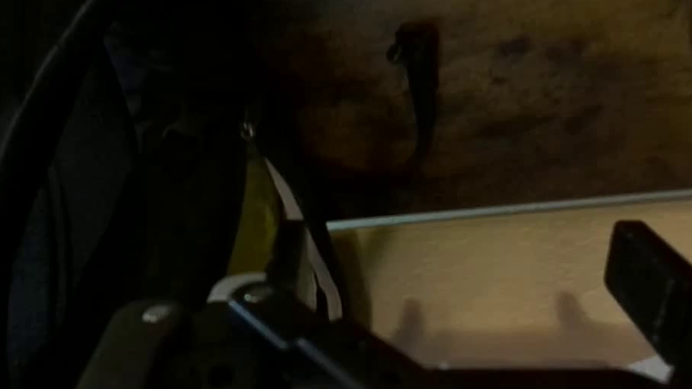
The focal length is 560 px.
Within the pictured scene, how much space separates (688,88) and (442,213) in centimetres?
18.3

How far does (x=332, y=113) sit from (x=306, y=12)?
0.077 metres

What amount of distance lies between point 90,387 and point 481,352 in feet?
0.997

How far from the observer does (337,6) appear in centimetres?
38.2

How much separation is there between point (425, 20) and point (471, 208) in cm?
14.7

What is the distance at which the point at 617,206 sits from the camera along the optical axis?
378mm

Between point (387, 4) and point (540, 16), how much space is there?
97 mm

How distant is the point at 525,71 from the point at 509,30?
0.093ft

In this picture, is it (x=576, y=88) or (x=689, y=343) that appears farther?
(x=576, y=88)

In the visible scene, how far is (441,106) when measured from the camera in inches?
15.40

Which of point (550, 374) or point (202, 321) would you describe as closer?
point (550, 374)

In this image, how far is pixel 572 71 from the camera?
34.5cm

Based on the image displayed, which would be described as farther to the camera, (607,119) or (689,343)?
(607,119)

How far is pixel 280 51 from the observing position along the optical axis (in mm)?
417

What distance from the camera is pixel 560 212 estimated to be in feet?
1.295

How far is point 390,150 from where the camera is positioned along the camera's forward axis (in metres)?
0.425

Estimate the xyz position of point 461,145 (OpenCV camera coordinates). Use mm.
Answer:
(83, -35, 402)

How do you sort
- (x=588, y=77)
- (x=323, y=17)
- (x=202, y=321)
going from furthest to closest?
(x=323, y=17), (x=588, y=77), (x=202, y=321)

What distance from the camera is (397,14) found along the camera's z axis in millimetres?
369

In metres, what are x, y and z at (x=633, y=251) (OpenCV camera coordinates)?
(0.076, 0.015, 0.146)

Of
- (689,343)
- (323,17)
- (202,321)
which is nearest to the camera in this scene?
(689,343)

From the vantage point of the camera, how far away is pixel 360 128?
426 mm

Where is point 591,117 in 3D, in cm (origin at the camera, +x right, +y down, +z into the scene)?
(15.8, -5.0, 35.6)
